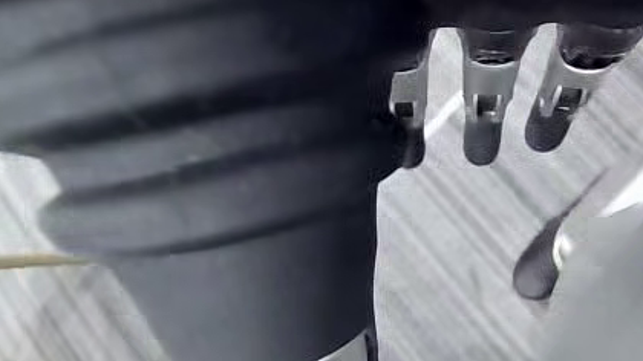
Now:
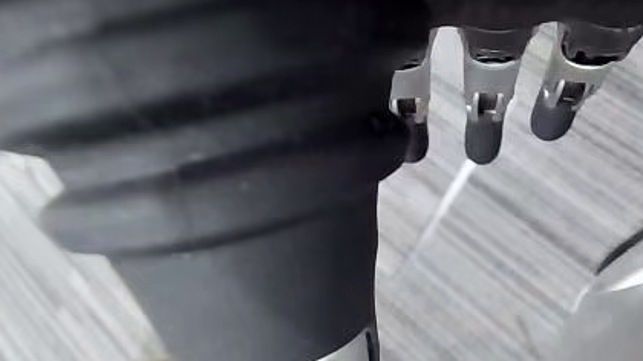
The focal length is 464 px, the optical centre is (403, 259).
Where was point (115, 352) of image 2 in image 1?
[23, 243]
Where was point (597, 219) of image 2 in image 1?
[569, 182]
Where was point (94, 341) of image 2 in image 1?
[1, 228]
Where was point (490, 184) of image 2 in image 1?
hidden
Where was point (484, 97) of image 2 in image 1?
on the gripper
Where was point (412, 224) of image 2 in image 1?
hidden
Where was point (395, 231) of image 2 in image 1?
hidden
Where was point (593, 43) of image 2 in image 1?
on the gripper
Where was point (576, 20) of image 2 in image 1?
on the gripper
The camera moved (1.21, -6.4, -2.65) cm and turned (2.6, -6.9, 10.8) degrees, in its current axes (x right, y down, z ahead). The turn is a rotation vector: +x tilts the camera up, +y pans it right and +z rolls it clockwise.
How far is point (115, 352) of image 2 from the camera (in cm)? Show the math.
Same point in image 1: (23, 243)
Lens distortion: small
Corrected for the turn = (23, 243) rotated by (-2.6, 6.9, -10.8) degrees = (112, 325)
Shift in y = 325 - 352 = -27 px
Pixels from centre = 325 - 259 = 66 px
Depth = (focal length * move down - pixels from centre * move ahead) / shift = (464 * (-6.4) - 66 * (-2.65)) / (-27) = (-2969.6 - (-174.9)) / (-27) = -2794.7 / (-27) = 103.5 cm
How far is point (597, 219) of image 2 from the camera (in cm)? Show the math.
Same point in image 1: (569, 182)
Lens distortion: small
Corrected for the turn = (569, 182) rotated by (-2.6, 6.9, -10.8) degrees = (617, 164)
Shift in y = 164 - 219 = -55 px
Pixels from centre = 164 - 259 = -95 px
Depth = (focal length * move down - pixels from centre * move ahead) / shift = (464 * (-6.4) - (-95) * (-2.65)) / (-55) = (-2969.6 - 251.75) / (-55) = -3221.35 / (-55) = 58.6 cm
